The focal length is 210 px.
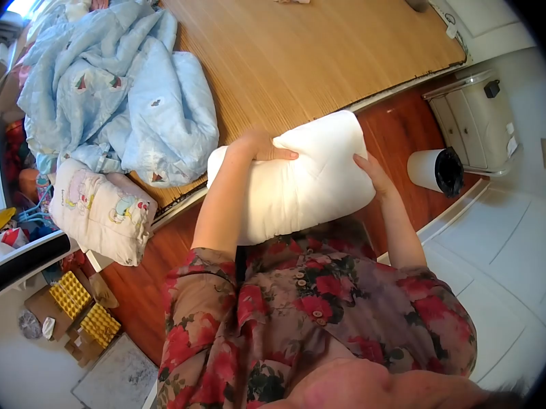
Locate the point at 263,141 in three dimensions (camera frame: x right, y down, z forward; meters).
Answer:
(-0.017, -0.126, 0.404)

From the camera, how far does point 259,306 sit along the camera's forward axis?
25.4 cm

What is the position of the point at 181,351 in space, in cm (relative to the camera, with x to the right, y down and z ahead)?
(-10.6, 17.4, 18.6)

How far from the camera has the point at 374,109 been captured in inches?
37.90

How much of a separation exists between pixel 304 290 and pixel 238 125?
48.4 cm

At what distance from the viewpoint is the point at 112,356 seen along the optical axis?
38.74 inches

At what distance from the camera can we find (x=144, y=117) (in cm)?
42.2

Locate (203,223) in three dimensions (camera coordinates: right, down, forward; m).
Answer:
(-0.108, 0.030, 0.314)

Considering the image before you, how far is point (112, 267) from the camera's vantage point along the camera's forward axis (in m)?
1.117

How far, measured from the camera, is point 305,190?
0.401 metres

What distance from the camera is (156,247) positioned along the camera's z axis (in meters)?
1.110

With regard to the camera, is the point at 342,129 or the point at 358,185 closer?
the point at 342,129

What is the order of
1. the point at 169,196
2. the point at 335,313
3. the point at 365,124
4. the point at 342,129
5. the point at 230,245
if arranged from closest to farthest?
the point at 335,313, the point at 230,245, the point at 342,129, the point at 169,196, the point at 365,124

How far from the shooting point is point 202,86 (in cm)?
48.3

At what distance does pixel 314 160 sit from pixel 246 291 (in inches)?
10.29

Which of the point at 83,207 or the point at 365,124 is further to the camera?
the point at 365,124

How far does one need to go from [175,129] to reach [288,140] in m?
0.256

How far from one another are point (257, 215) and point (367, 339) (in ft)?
0.945

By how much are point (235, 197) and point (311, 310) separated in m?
0.205

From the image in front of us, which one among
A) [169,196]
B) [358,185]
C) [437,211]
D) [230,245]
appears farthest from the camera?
[437,211]

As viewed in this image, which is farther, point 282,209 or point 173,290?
point 282,209

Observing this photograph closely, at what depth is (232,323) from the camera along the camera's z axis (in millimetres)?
242

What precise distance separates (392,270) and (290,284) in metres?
0.158
